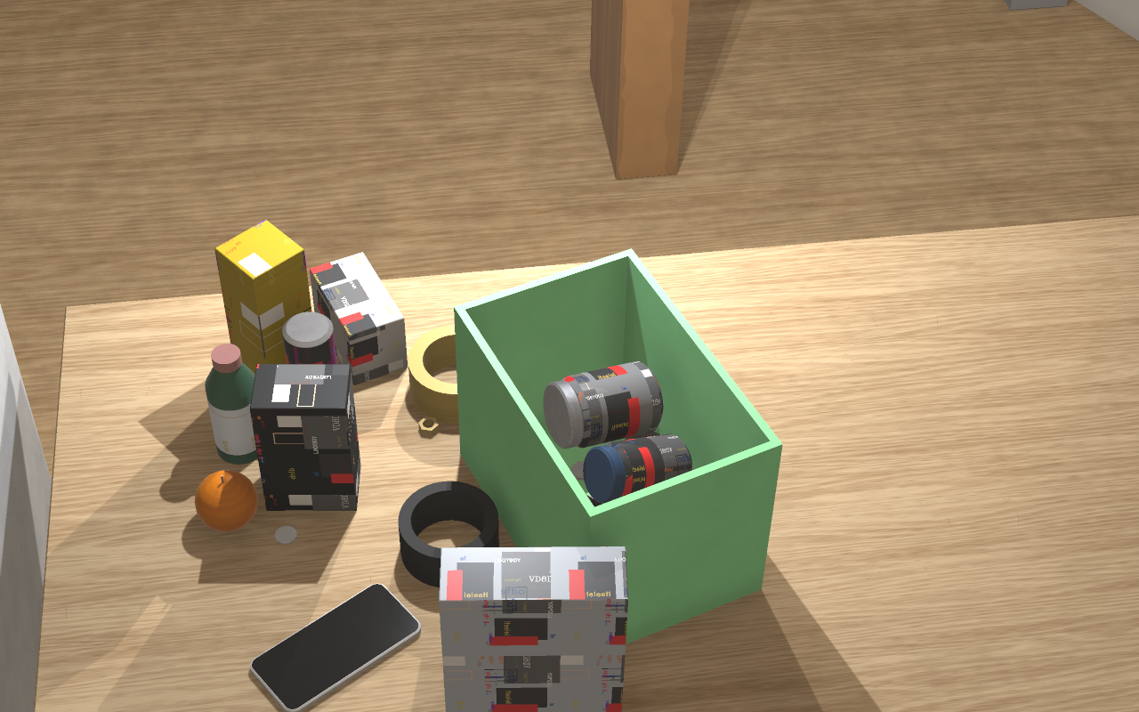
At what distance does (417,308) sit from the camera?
6.940 feet

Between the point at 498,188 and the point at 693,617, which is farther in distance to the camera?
the point at 498,188

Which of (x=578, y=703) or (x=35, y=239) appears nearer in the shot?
(x=578, y=703)

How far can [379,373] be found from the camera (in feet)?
6.664

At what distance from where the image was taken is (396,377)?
2.036 metres

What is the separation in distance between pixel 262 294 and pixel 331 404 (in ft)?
0.537

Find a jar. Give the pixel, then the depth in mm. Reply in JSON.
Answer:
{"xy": [602, 405], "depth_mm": 1792}

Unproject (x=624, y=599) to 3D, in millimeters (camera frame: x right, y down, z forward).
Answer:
(47, 211, 1570)

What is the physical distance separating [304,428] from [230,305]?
0.662ft

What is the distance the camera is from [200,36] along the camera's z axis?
12.808 feet

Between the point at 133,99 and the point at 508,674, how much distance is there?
2.409 m

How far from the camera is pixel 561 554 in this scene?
160.3cm

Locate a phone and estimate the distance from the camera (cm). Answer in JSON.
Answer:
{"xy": [335, 648], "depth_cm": 176.6}

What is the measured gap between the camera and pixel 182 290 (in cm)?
334.5

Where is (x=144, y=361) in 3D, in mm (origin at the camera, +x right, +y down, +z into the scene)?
(-481, 7, 2048)

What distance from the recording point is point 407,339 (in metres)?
2.079

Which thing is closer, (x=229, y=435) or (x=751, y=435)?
(x=751, y=435)

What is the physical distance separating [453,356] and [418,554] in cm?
30.9

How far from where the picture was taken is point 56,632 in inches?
70.26
